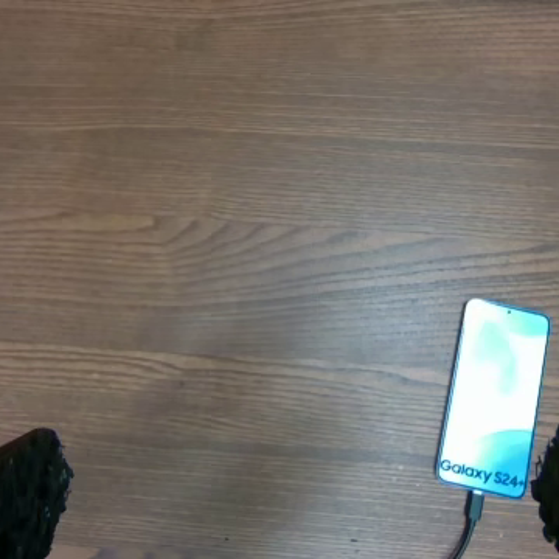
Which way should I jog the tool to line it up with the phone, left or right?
right

